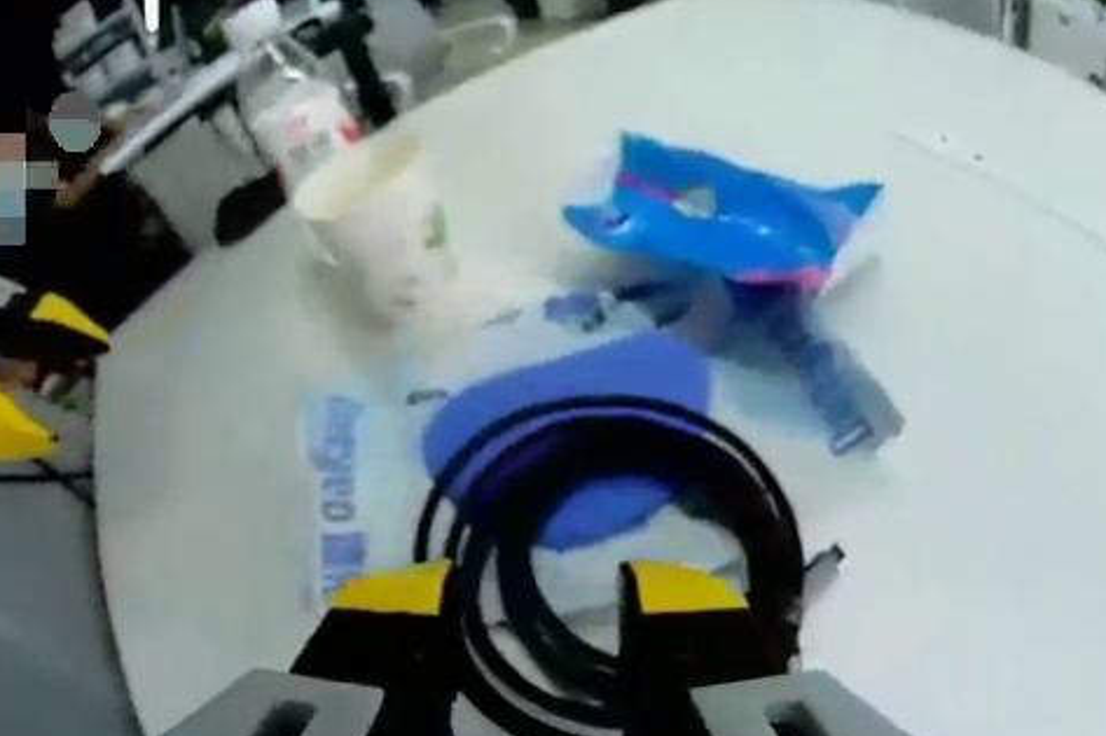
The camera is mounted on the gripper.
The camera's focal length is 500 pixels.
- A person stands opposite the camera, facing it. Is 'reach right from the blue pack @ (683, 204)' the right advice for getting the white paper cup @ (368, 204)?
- yes
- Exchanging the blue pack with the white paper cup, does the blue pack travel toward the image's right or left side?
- left
